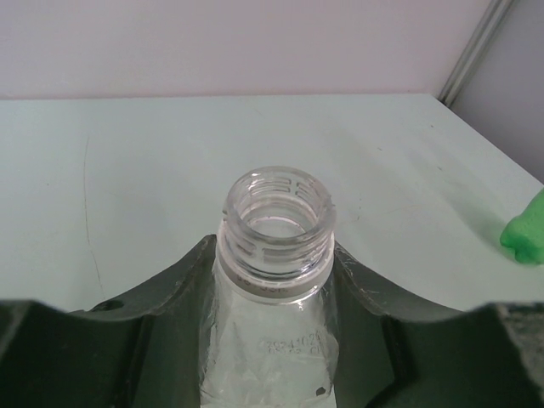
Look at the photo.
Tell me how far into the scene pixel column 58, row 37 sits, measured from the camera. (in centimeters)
approx. 43.0 centimeters
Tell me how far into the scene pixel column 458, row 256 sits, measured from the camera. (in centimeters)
approx. 39.1 centimeters
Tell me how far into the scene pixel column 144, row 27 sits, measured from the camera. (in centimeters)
approx. 45.6 centimeters
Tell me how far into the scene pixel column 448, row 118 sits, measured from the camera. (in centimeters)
approx. 65.6 centimeters
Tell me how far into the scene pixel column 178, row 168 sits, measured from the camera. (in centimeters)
approx. 41.6 centimeters
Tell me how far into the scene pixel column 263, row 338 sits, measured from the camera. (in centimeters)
approx. 12.4 centimeters
